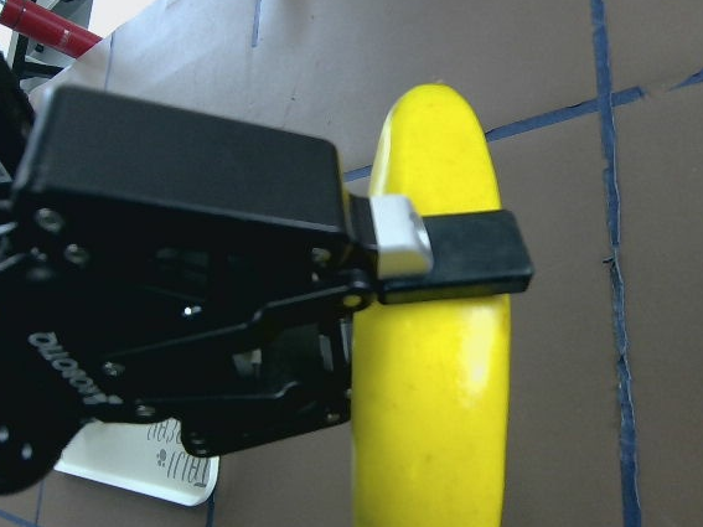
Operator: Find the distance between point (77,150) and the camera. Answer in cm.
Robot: 10.9
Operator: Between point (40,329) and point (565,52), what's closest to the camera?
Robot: point (40,329)
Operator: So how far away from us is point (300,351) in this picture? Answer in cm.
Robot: 16.7
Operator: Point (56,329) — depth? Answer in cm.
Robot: 13.7
